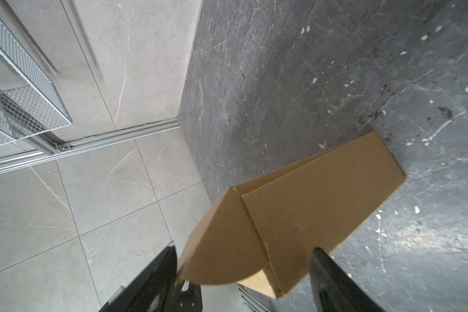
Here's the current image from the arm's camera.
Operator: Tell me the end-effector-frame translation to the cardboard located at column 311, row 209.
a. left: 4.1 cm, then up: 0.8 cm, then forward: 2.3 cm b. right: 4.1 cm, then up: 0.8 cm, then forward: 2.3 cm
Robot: b. right: 4.1 cm, then up: 0.8 cm, then forward: 2.3 cm
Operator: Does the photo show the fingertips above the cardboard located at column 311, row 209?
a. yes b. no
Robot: b. no
